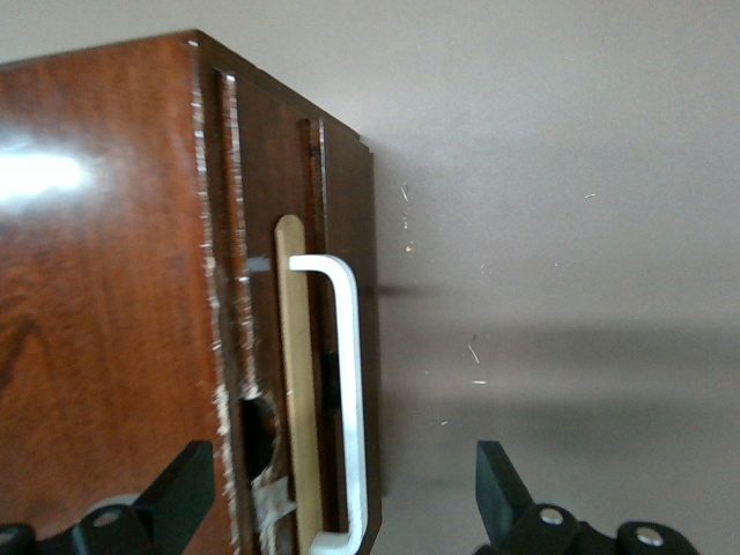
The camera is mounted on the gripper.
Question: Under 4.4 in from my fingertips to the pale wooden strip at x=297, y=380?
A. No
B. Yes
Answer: B.

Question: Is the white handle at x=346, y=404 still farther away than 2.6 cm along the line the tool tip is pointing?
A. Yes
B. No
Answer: A.

